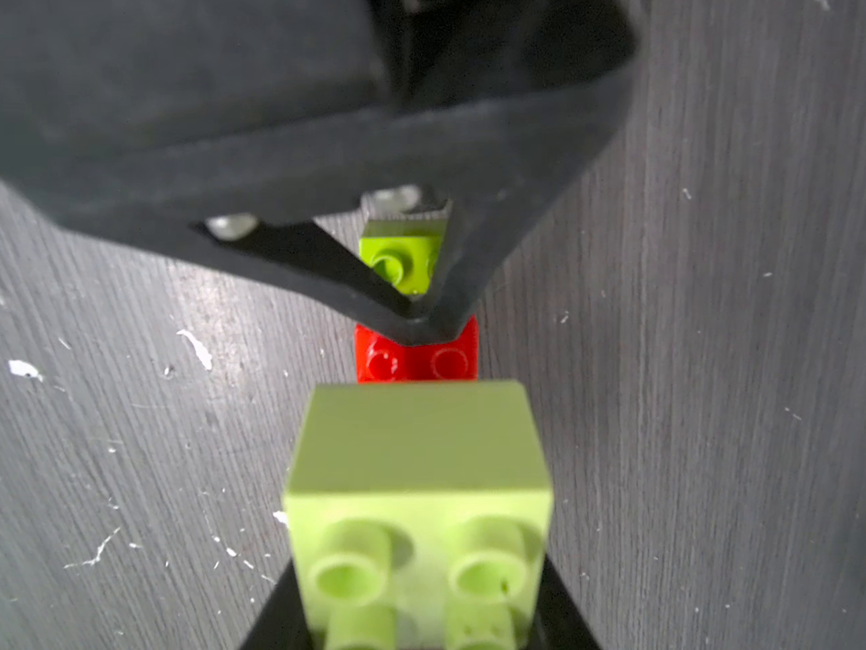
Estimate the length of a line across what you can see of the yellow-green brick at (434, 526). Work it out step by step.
True size ≈ 3.4 cm
Opposite edges: (289, 526), (548, 526)
Size in pixels = 548 - 289 = 259 px
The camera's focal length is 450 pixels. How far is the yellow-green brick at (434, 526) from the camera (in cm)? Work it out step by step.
Depth = focal length * true size / size in pixels = 450 * 3.4 / 259 = 5.9 cm
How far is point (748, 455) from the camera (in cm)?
17.9
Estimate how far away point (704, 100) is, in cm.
13.6
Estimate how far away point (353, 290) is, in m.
0.085
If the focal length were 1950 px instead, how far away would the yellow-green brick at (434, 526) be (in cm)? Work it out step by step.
Depth = focal length * true size / size in pixels = 1950 * 3.4 / 259 = 25.6 cm
